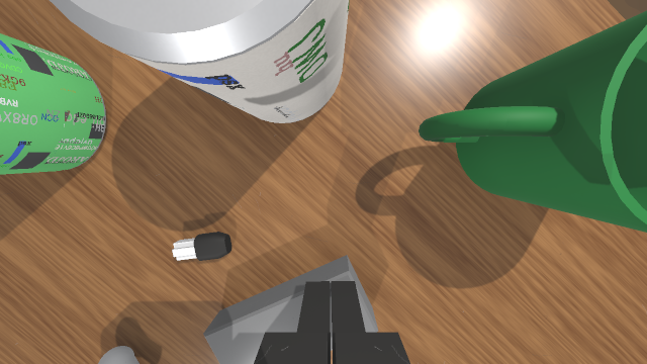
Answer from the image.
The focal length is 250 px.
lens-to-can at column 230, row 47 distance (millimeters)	50
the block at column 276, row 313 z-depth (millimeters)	145
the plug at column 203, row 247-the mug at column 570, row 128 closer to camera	mug
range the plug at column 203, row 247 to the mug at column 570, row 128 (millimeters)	183
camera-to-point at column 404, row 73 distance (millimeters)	151
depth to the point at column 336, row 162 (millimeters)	159
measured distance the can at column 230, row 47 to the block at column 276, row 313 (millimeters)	142
